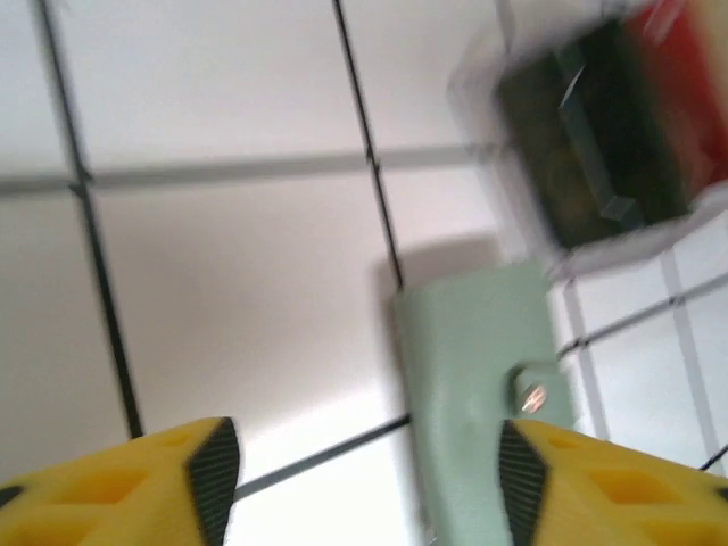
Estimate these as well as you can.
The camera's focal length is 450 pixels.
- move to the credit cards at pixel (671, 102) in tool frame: 0.128 m right, then 0.054 m up, then 0.131 m forward.
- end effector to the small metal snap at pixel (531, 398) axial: 0.069 m.
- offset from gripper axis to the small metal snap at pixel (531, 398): 0.066 m right, then 0.051 m down.
